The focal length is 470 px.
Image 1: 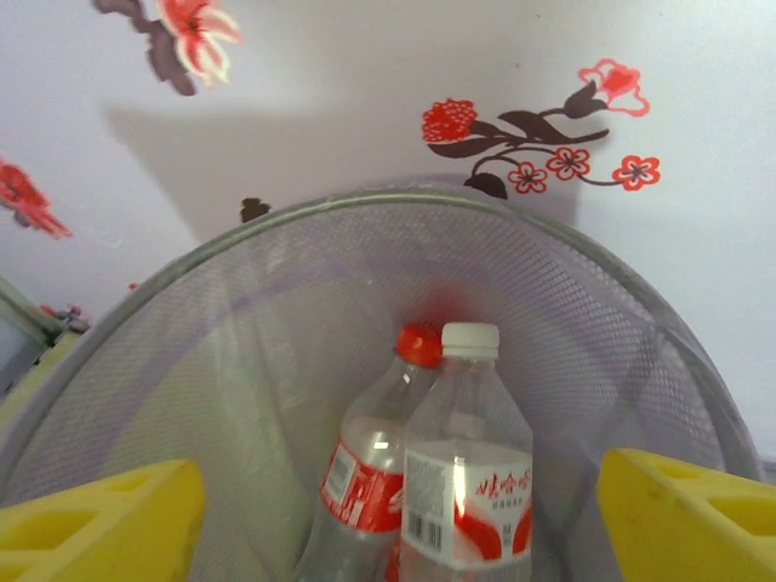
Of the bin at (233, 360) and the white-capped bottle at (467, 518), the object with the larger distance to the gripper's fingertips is the bin.
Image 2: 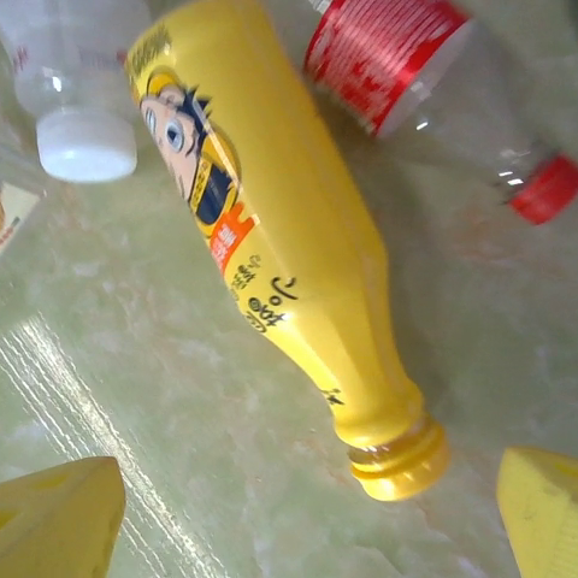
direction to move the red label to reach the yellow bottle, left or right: left
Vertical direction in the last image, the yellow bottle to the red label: up.
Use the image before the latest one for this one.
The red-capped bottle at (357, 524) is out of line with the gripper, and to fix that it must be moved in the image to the right.
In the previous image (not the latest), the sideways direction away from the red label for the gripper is right.
